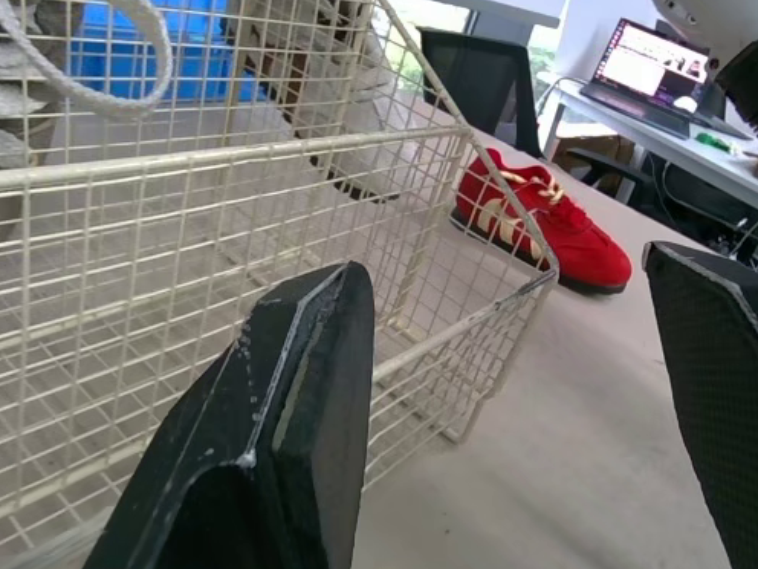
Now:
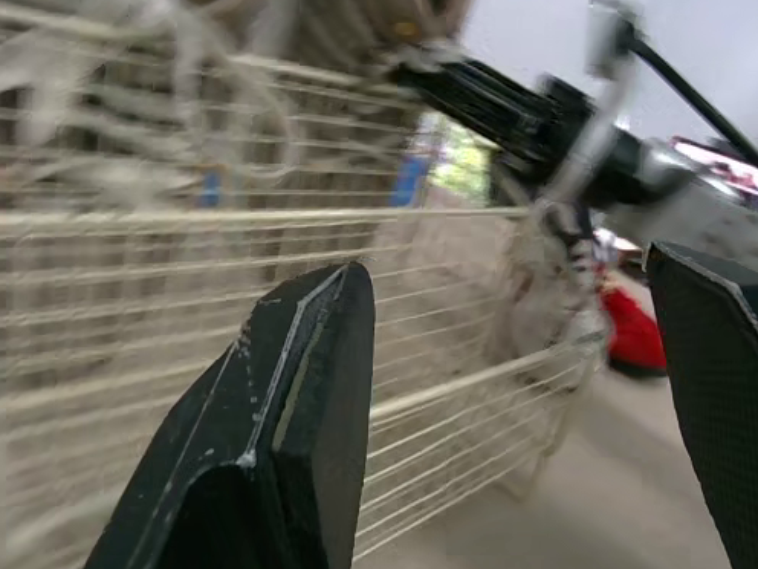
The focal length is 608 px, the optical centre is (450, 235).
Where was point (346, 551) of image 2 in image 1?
on the gripper
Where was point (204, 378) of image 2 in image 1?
on the gripper
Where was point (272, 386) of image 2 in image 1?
on the gripper
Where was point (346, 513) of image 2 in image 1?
on the gripper
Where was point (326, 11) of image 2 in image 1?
out of view
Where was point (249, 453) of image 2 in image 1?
on the gripper
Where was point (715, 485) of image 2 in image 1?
on the gripper
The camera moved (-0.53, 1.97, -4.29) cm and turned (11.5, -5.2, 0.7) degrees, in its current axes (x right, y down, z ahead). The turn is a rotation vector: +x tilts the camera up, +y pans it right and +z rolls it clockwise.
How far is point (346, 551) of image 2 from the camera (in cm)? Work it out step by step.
Match in image 1: it moves with the camera, so can't triangulate
Depth ≈ 7.0 cm
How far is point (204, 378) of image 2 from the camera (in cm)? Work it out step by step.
Match in image 1: it moves with the camera, so can't triangulate
Depth ≈ 6.5 cm
